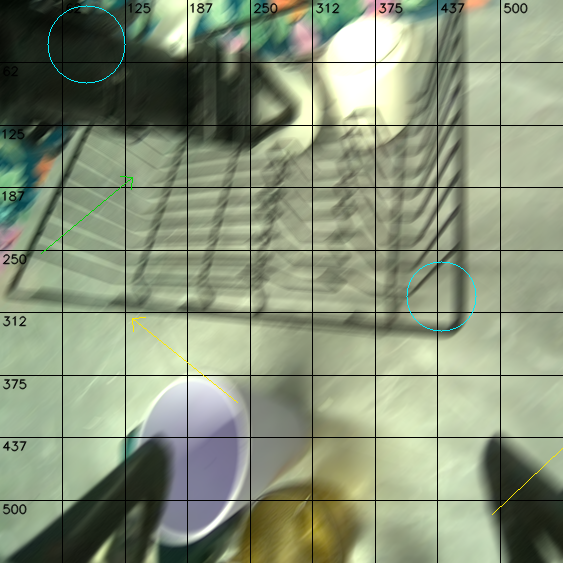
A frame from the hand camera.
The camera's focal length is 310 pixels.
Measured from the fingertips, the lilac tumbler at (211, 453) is 21 centimetres away.
